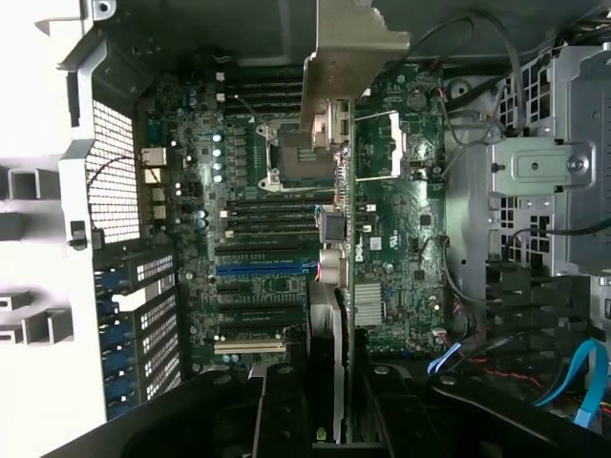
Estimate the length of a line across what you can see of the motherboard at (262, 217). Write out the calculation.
Physical size ≈ 30.1 cm
Edges: (155, 224), (443, 207)
Apparent size = √((443 − 155)² + (224 − 207)²) = 289 px
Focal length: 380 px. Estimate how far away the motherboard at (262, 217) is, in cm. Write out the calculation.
Depth = focal length × physical size / apparent size = 380 × 30.1 / 289 = 39.6 cm
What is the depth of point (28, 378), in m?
0.421
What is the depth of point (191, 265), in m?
0.397
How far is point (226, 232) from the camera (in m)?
0.373
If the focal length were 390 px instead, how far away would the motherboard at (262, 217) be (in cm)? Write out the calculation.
Depth = focal length × physical size / apparent size = 390 × 30.1 / 289 = 40.6 cm
